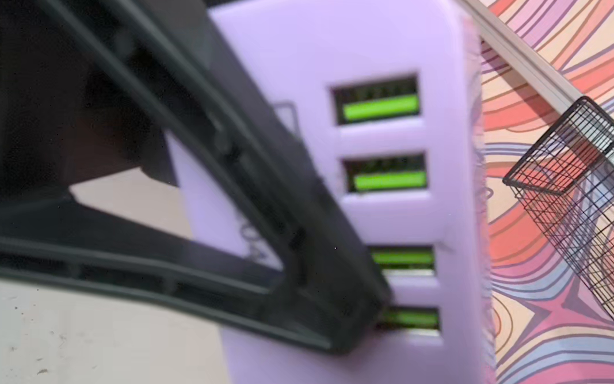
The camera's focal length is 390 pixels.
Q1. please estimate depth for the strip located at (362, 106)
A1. It's about 5.7 centimeters away.

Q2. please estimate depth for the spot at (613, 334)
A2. It's about 39.0 centimeters away.

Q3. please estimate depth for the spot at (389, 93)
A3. It's about 5.7 centimeters away.

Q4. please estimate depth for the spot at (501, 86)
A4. It's about 52.8 centimeters away.

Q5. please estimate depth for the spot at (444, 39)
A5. It's about 5.1 centimeters away.

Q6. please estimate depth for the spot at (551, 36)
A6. It's about 47.3 centimeters away.

